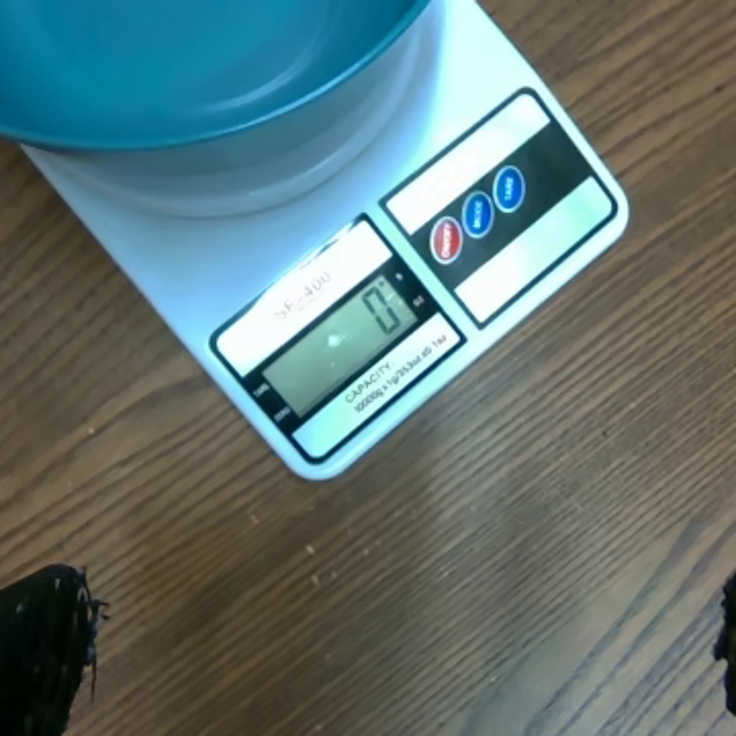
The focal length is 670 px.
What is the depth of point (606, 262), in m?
0.25
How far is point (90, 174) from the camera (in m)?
0.21
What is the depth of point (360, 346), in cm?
22.3
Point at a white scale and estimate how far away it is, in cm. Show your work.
Pixel: (338, 268)
Opposite edges: (168, 324), (508, 44)
Apparent span = √((508 − 168)² + (324 − 44)²) = 440 px
Physical span ≈ 15.0 cm
Distance = focal length × physical span ÷ apparent span = 670 × 15.0 ÷ 440 = 22.8 cm
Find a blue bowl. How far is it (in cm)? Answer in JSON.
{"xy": [93, 74], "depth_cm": 20.3}
